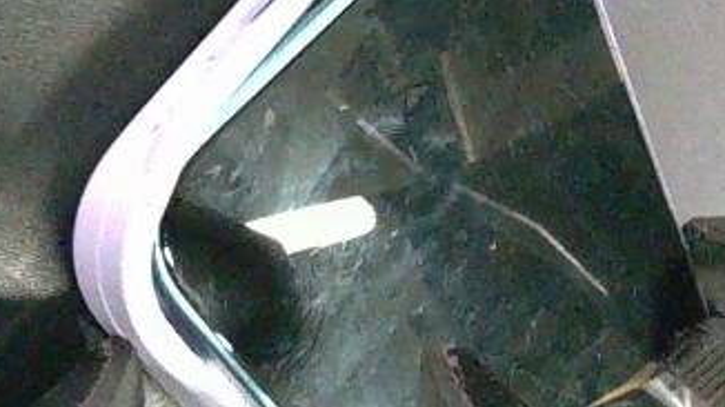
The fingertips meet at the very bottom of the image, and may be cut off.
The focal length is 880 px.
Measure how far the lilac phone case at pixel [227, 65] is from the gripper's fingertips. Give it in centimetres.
around 3.7 centimetres

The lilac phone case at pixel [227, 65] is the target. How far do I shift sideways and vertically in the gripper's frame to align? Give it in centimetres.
0.6 centimetres left; 3.4 centimetres up

